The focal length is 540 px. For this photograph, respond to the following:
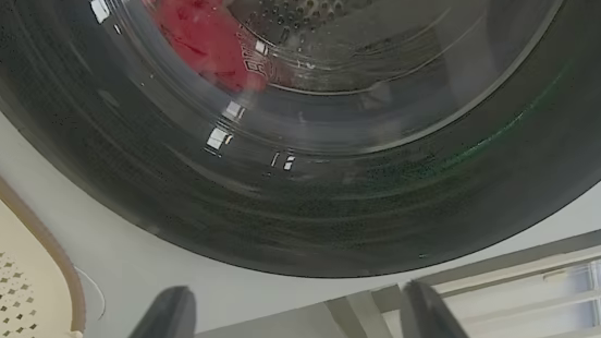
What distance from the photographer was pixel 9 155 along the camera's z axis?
428 millimetres

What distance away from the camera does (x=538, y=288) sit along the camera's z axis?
1610mm

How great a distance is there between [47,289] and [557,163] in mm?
431

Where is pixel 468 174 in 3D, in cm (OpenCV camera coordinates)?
(11.9, 0.5, 37.7)

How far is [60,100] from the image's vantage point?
1.177 ft

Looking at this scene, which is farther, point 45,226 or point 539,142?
point 45,226

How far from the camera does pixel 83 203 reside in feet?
1.482

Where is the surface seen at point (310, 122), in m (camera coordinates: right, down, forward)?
(0.008, -0.035, 0.412)

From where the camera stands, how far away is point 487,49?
366mm

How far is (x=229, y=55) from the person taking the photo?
1.389 ft

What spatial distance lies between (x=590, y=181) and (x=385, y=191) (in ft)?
0.445

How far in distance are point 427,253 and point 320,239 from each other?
0.082 m

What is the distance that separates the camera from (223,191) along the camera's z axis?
15.45 inches

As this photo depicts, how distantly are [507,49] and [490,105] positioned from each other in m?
0.037

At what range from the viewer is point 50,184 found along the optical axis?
0.441 metres

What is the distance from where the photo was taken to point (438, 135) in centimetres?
37.5

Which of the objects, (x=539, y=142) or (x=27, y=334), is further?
(x=27, y=334)

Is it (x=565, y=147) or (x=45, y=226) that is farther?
(x=45, y=226)

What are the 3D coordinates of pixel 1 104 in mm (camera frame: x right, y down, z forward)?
(-204, -44, 361)

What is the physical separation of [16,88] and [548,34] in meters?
0.344

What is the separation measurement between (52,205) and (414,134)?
1.013ft
